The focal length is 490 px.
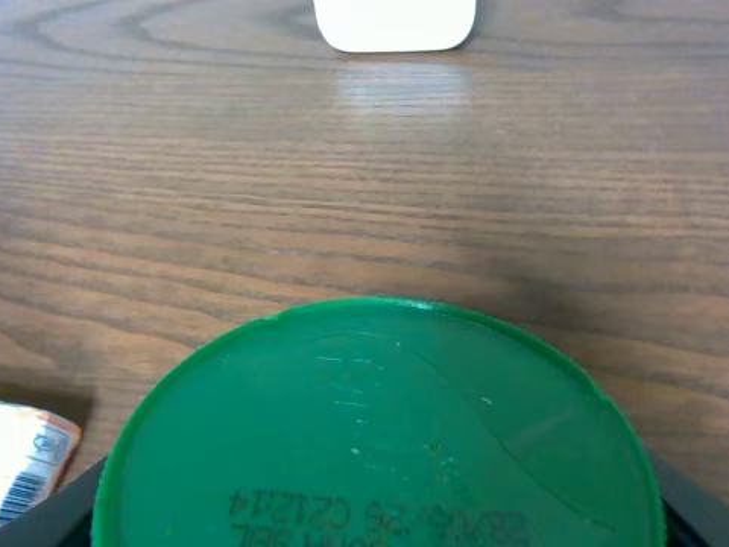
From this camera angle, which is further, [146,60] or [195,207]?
[146,60]

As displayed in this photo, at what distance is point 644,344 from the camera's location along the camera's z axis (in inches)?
7.09

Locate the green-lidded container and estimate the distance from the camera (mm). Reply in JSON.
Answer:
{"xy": [375, 418], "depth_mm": 62}

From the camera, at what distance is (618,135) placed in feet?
0.772

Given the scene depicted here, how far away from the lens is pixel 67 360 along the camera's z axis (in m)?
0.207

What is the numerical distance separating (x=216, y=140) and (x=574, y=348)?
0.206 meters

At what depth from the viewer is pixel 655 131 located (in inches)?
9.20

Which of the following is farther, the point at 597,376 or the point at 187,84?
the point at 187,84

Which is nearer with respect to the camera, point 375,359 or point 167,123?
point 375,359

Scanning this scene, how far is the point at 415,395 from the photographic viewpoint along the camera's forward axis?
0.209ft

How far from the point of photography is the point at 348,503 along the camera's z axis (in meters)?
0.055

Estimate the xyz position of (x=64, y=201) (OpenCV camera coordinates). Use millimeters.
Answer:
(-156, -38, 257)

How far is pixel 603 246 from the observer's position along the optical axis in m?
0.204

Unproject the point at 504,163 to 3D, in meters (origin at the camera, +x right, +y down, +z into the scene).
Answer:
(0.067, -0.053, 0.235)

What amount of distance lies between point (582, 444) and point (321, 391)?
0.109 ft

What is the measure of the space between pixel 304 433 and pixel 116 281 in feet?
0.645

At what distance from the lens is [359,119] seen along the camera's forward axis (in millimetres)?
263

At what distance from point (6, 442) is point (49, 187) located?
0.504ft
